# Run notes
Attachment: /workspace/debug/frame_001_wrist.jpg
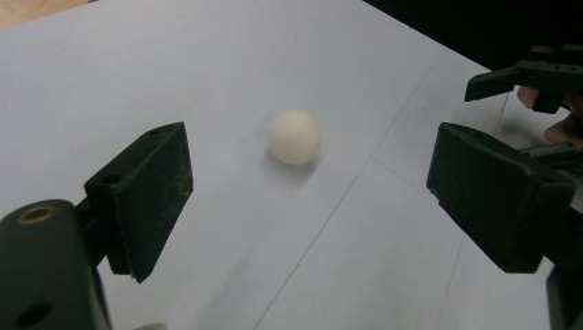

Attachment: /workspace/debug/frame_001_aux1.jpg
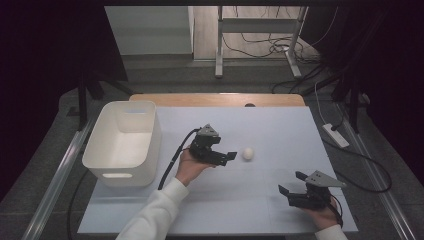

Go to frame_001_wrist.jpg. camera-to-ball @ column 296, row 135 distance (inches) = 8
